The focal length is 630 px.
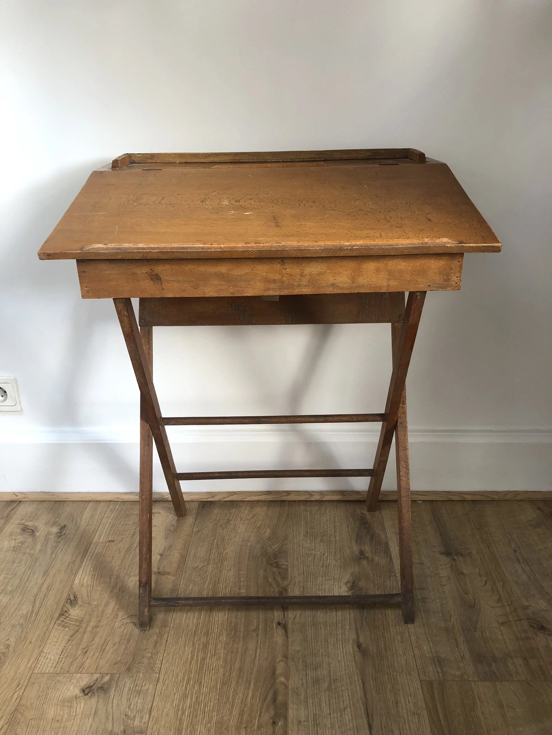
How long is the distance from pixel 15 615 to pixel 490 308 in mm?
1580

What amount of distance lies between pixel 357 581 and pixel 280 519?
0.35 metres

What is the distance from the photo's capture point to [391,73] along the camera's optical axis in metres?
1.60

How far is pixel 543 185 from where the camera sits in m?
1.72

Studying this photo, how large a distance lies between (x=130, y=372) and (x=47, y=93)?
32.1 inches

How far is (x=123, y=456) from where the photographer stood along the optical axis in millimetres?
2092

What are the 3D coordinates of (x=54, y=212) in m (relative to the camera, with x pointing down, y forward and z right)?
(-0.44, 1.78, -0.62)

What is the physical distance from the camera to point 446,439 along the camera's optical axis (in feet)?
6.70

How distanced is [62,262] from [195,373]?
51cm

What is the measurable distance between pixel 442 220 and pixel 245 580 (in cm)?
111

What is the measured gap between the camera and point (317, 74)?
160 centimetres

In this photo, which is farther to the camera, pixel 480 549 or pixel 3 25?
pixel 480 549

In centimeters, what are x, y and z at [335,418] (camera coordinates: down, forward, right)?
(14, 172, 16)

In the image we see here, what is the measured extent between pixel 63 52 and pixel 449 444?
1.59 meters

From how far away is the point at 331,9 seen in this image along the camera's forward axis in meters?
1.54

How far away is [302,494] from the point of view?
2094mm

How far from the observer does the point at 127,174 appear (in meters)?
1.44

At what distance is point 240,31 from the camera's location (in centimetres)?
157

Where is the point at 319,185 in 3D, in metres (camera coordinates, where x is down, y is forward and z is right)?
(-0.40, 1.37, 0.10)

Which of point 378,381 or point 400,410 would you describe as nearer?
point 400,410
